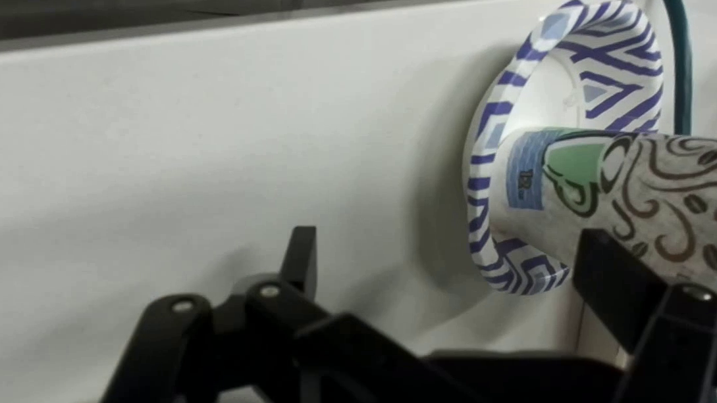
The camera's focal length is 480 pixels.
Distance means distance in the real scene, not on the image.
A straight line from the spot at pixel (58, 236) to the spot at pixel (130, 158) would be 3 cm long.
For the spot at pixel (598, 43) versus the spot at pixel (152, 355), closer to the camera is the spot at pixel (152, 355).
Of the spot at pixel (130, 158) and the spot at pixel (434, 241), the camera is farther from the spot at pixel (434, 241).
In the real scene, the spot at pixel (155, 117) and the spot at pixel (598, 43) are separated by 21 cm, point to point.
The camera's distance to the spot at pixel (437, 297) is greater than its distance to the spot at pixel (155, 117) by 11 cm.
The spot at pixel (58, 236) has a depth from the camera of 15 cm.
